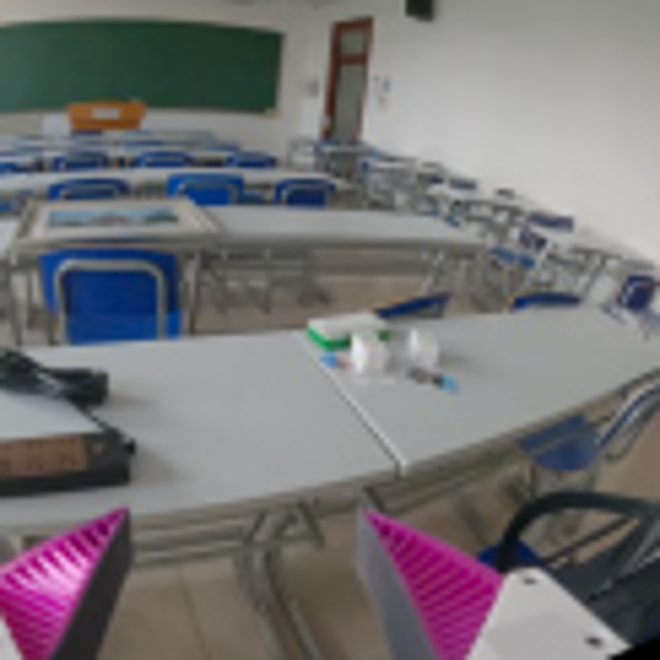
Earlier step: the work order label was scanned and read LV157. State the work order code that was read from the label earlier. LV157
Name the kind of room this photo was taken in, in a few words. A classroom
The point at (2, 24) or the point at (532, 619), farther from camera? The point at (2, 24)
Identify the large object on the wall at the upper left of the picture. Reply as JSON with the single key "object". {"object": "green chalkboard"}
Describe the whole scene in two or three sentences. Rows of pale tables with blue chairs fill a classroom, with a green chalkboard on the far wall and a door to its right. On the nearest table, a few small items, including two white objects and something green and white, sit near the middle, and a dark device with a black cable is at the left. Two gripper fingers with bright pink ribbed inner faces show at the bottom of the view.
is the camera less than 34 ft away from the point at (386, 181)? Yes
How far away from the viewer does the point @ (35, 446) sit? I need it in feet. About 1.5 ft
